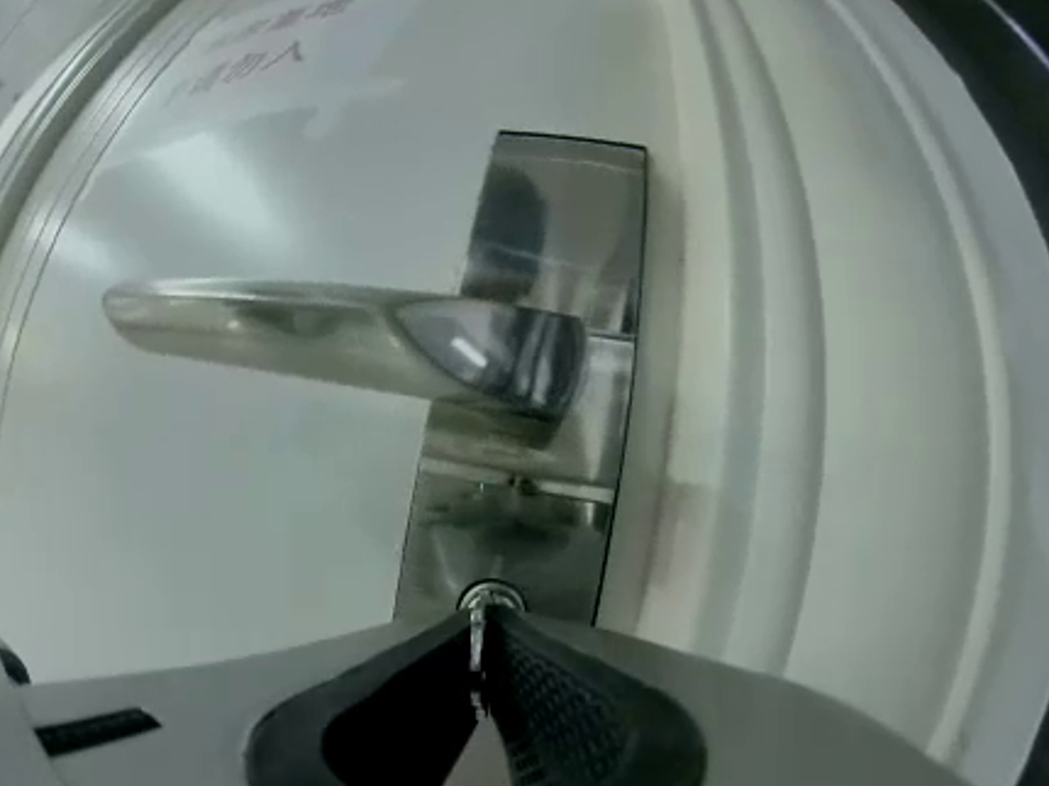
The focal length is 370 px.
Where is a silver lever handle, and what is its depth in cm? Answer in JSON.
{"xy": [479, 355], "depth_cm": 6.3}
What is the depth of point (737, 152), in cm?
9.8
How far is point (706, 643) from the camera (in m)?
0.081
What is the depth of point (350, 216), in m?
0.148
